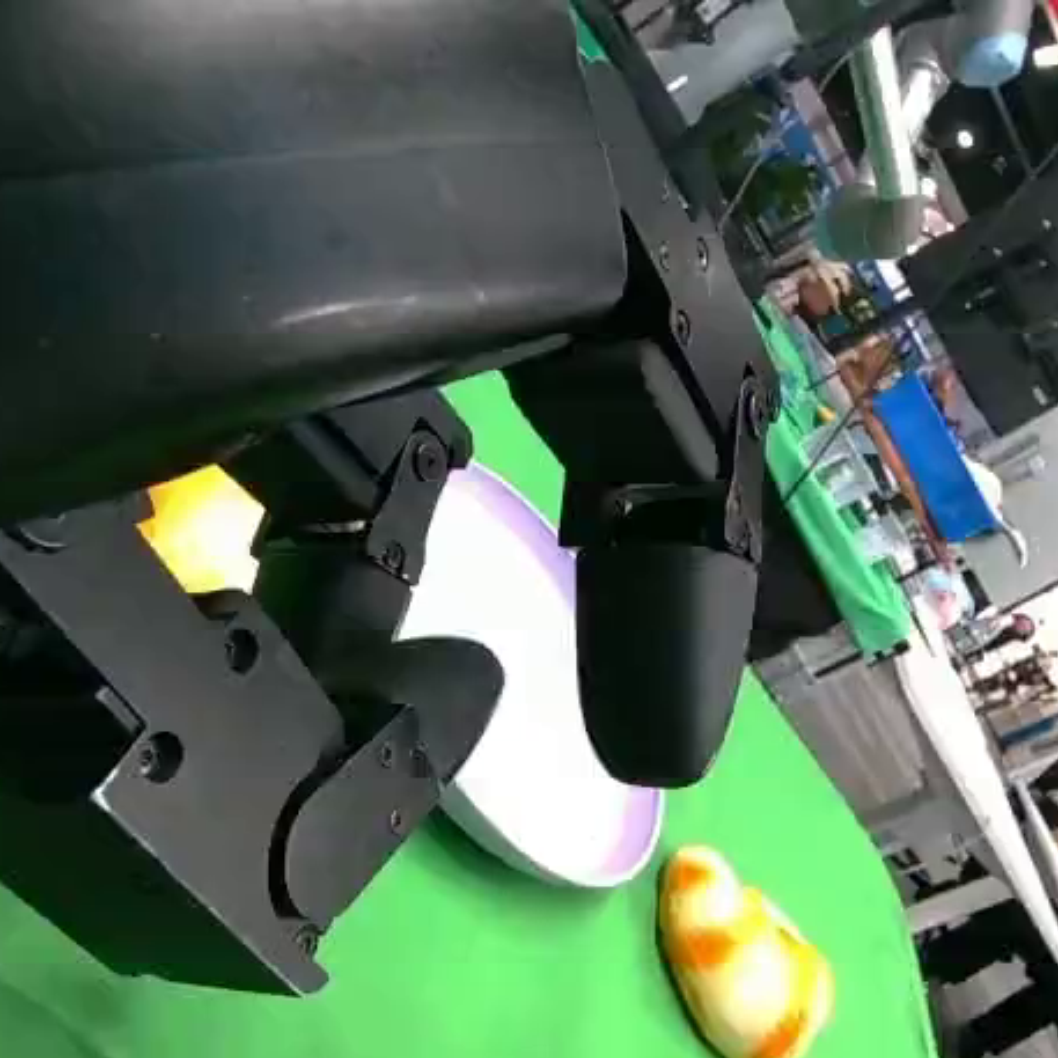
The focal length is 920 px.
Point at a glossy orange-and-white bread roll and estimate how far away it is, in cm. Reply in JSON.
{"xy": [753, 982], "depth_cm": 40.1}
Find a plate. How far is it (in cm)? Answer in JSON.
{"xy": [531, 797], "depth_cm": 36.3}
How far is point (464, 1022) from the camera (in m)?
0.275
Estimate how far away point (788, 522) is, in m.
1.183
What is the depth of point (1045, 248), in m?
2.274
